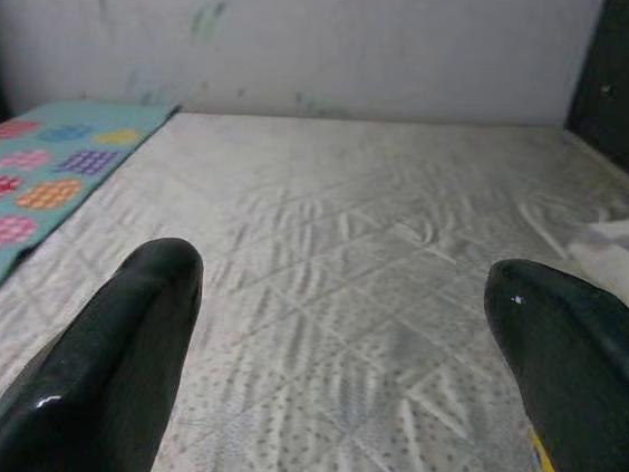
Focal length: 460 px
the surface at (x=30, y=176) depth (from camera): 41.1 in.
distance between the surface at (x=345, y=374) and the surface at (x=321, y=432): 3.5 in.
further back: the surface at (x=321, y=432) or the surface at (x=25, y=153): The surface at (x=25, y=153).
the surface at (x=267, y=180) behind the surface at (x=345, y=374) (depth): 19.1 in.
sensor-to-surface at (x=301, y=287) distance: 28.5 in.
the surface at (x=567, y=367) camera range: 2.8 in.
